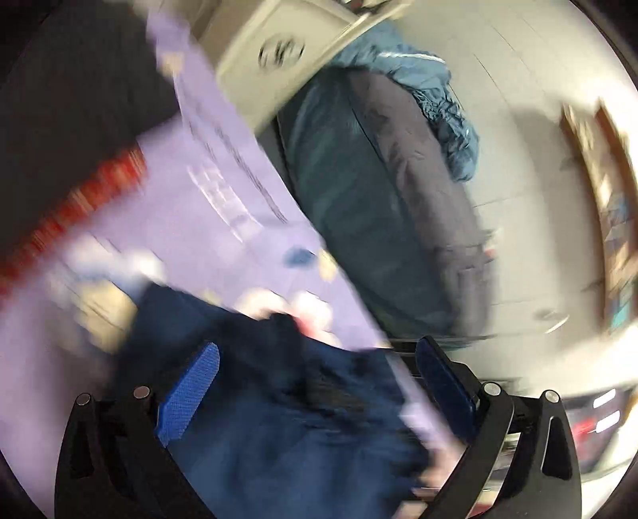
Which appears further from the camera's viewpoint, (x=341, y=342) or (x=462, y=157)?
(x=462, y=157)

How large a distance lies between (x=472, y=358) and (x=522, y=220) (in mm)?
946

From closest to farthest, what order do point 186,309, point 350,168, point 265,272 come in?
1. point 186,309
2. point 265,272
3. point 350,168

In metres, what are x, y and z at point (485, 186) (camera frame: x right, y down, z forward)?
(1.001, -0.493, 1.172)

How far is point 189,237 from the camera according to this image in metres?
0.237

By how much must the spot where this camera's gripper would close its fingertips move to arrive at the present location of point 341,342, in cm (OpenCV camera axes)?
(3.4, 7.6, 22.7)

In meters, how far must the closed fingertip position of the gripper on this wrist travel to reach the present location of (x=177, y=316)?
0.157

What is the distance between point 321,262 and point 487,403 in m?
0.325

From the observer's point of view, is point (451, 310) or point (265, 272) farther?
point (451, 310)

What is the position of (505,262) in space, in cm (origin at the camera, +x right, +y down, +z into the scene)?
(110.3, -3.3, 114.9)

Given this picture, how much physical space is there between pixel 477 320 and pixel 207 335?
2.949 ft

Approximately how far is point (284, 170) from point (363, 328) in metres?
0.995

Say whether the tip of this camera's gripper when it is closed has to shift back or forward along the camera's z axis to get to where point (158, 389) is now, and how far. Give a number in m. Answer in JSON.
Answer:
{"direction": "back", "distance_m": 0.066}

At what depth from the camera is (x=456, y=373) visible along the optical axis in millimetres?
75

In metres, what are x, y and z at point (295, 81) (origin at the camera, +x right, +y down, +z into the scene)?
(-0.077, -0.613, 0.633)

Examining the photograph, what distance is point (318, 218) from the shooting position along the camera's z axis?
3.733 feet

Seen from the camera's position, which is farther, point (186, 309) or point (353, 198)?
point (353, 198)

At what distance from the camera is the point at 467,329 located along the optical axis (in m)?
0.747

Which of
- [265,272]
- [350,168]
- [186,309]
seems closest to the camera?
[186,309]

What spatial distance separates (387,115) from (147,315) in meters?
0.985

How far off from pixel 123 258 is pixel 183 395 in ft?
0.621

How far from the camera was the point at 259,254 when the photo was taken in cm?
29.7

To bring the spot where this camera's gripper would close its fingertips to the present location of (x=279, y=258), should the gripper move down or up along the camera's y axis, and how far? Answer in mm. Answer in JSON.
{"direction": "up", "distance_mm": 48}

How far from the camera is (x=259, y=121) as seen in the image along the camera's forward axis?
0.783 m

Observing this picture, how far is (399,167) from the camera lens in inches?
32.67

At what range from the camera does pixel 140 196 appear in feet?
0.665

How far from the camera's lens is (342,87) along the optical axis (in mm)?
854
